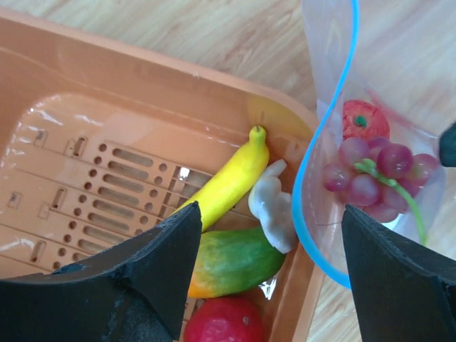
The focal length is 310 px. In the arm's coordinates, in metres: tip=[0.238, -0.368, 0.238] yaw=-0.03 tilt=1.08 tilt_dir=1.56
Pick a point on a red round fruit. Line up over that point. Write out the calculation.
Red round fruit: pixel (225, 322)
Going straight down, the gripper lands at: (278, 221)
Offset right in the picture ≈ -0.046 m
Offset up in the picture ≈ -0.089 m
Picture right, in the arm's axes = (cos(yaw), sin(yaw)) = (cos(-0.03), sin(-0.03)) = (1.000, -0.030)
Picture up, in the arm's axes = (-sin(yaw), cos(yaw)) = (0.030, 1.000)
Move = offset right × picture right + offset up × picture up = -0.046 × (1.000, -0.030) + (-0.089) × (0.030, 1.000) = (-0.049, -0.088) m
Target = tip + move = (0.238, -0.368) + (-0.049, -0.088) = (0.189, -0.456) m
Length of the move = √((-0.049)² + (-0.088)²) = 0.101 m
Lined up before moving (within 0.02 m)? 0.101 ≥ 0.02, so no
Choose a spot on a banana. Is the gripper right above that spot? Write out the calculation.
Banana: pixel (225, 189)
Going straight down, the gripper lands at: (278, 221)
Offset right in the picture ≈ -0.054 m
Offset up in the picture ≈ 0.031 m
Picture right, in the arm's axes = (cos(yaw), sin(yaw)) = (cos(-0.03), sin(-0.03)) = (1.000, -0.030)
Picture up, in the arm's axes = (-sin(yaw), cos(yaw)) = (0.030, 1.000)
Move = offset right × picture right + offset up × picture up = -0.054 × (1.000, -0.030) + 0.031 × (0.030, 1.000) = (-0.053, 0.033) m
Target = tip + move = (0.238, -0.368) + (-0.053, 0.033) = (0.185, -0.335) m
Length of the move = √((-0.053)² + 0.033²) = 0.062 m
Lined up (within 0.02 m)? 0.062 ≥ 0.02, so no
